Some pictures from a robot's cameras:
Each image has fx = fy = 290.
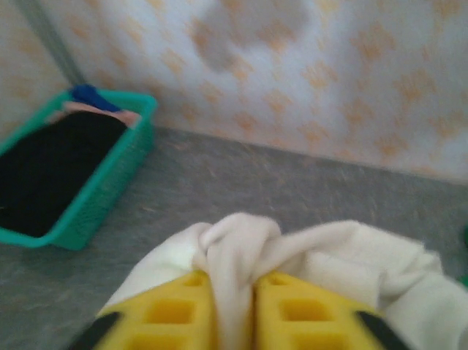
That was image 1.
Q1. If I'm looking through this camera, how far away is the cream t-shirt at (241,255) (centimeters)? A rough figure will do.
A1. Roughly 9 cm.

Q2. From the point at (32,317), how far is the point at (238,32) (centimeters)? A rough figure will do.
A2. Roughly 56 cm.

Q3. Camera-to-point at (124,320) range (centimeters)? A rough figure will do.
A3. Roughly 6 cm.

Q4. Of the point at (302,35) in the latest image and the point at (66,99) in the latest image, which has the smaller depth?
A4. The point at (302,35) in the latest image.

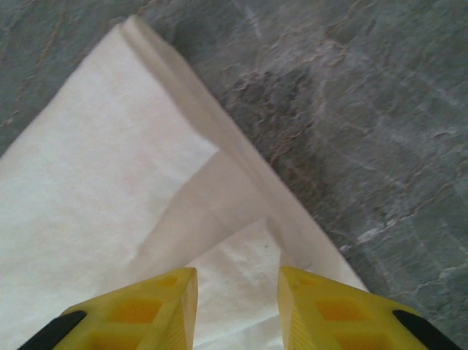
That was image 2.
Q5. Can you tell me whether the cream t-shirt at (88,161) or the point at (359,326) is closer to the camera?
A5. The point at (359,326).

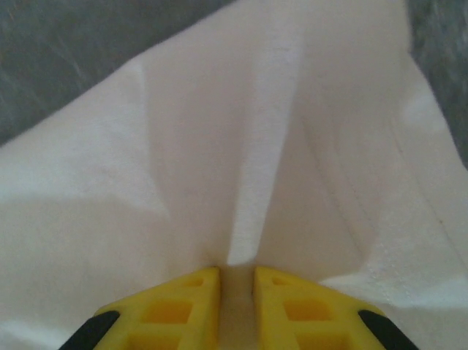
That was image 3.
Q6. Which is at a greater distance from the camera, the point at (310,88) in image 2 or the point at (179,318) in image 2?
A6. The point at (310,88) in image 2.

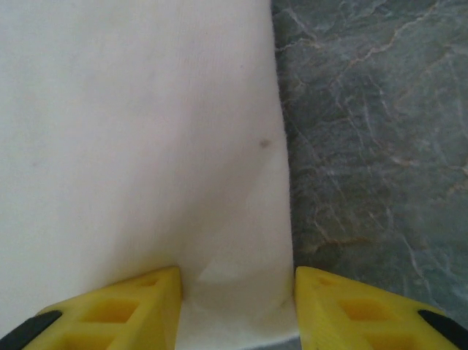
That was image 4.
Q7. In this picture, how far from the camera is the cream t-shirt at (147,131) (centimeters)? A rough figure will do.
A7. Roughly 9 cm.

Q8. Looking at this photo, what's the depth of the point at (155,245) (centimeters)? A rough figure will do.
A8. Roughly 9 cm.

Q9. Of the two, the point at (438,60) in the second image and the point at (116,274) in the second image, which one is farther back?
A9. The point at (116,274) in the second image.

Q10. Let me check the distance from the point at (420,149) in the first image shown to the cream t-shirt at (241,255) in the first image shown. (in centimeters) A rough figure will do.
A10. Roughly 53 cm.

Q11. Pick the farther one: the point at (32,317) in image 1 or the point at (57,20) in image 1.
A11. The point at (57,20) in image 1.

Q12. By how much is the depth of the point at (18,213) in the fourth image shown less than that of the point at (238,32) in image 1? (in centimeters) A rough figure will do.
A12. 36 cm.

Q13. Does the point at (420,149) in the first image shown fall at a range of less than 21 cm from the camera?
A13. No.

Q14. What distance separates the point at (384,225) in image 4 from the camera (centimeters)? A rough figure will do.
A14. Roughly 9 cm.

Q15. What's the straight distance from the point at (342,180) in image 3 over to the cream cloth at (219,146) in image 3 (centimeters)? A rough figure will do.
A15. Roughly 4 cm.

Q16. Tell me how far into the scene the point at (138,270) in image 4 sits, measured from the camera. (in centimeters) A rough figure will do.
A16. Roughly 10 cm.

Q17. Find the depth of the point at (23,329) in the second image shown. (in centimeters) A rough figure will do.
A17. Roughly 15 cm.

